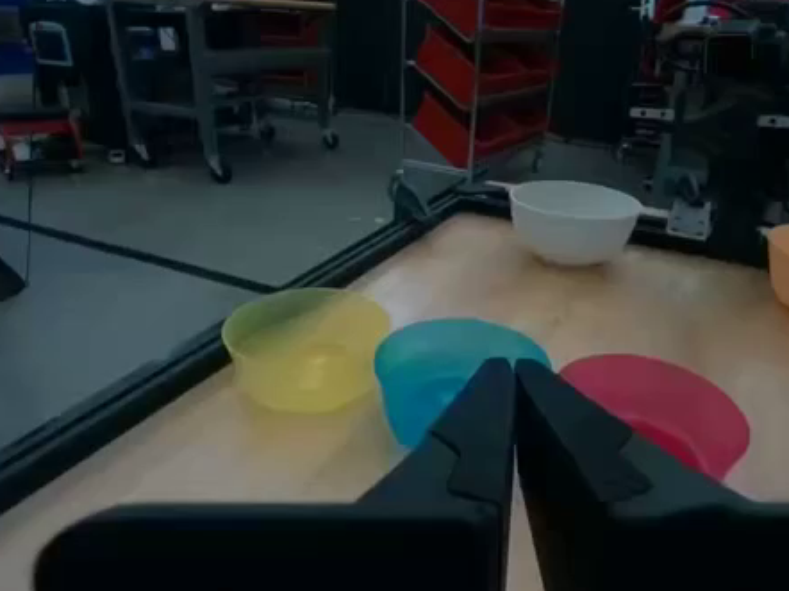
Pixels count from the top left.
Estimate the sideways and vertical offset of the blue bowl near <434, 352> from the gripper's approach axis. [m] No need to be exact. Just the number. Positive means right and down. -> [-0.03, 0.14]
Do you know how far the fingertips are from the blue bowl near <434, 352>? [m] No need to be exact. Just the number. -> 0.33
